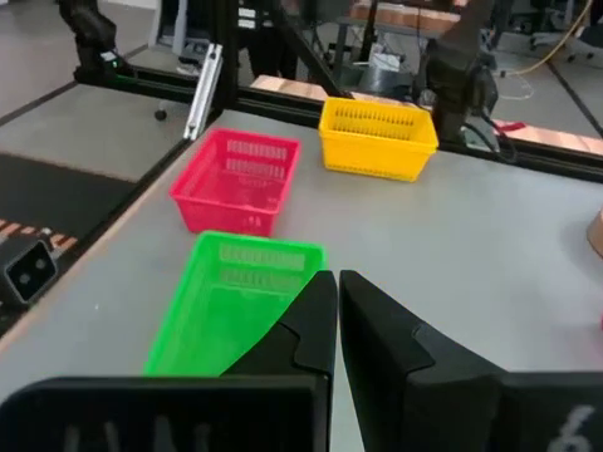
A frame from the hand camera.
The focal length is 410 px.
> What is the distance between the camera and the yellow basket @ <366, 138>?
~51.5 centimeters
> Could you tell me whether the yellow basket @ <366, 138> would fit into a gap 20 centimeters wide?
yes
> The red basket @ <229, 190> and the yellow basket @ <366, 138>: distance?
~18.4 centimeters
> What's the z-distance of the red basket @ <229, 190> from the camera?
~50.4 centimeters
